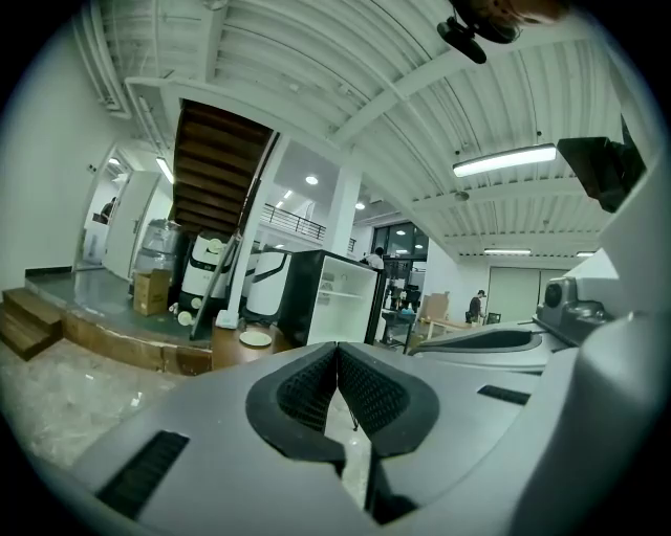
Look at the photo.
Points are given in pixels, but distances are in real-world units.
What's the straight distance from the spot at pixel (260, 288) over to the spot at pixel (207, 265)? Roughly is fine.
1.1m
Which is further into the scene, the spot at pixel (287, 130) or the spot at pixel (240, 177)?
The spot at pixel (240, 177)
the depth at the spot at pixel (304, 132)? Roughly is fine.
2.0m
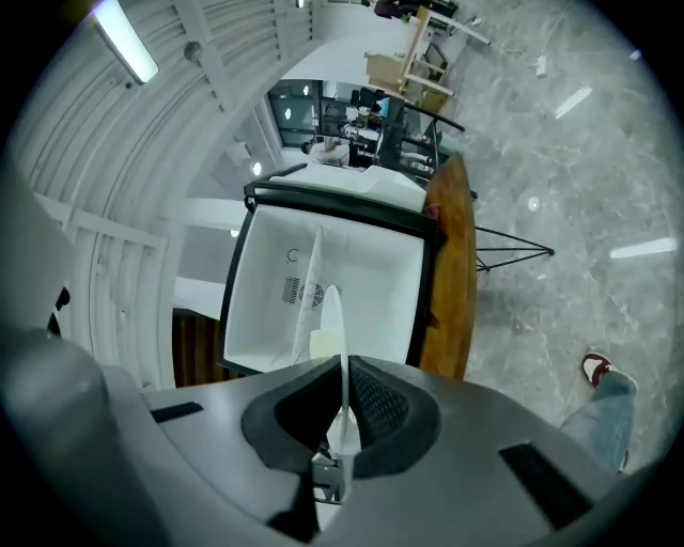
What's the straight distance from the spot at pixel (220, 202) over to the spot at pixel (199, 332)? Roughly is fine.
2.3m
Which is further into the scene, the spot at pixel (199, 332) or the spot at pixel (255, 323)?
The spot at pixel (199, 332)
the depth at the spot at pixel (477, 197)? Roughly is fine.
1.6m
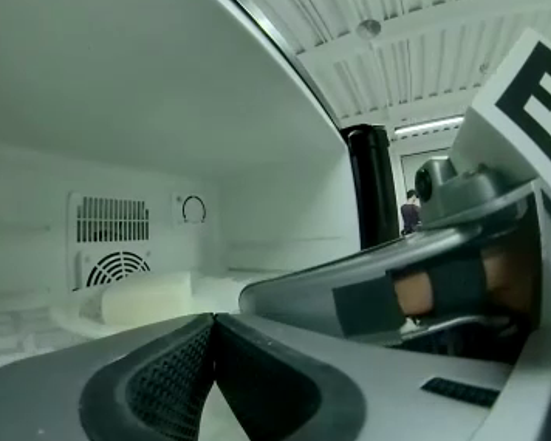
What's the straight distance from the spot at pixel (189, 41) over to the spot at pixel (319, 33)? Roughly is fine.
3.6m
Which is further into the scene, the spot at pixel (276, 123) or the spot at pixel (418, 84)?
The spot at pixel (418, 84)
the depth at the spot at pixel (325, 51)? Roughly is fine.
2.9m
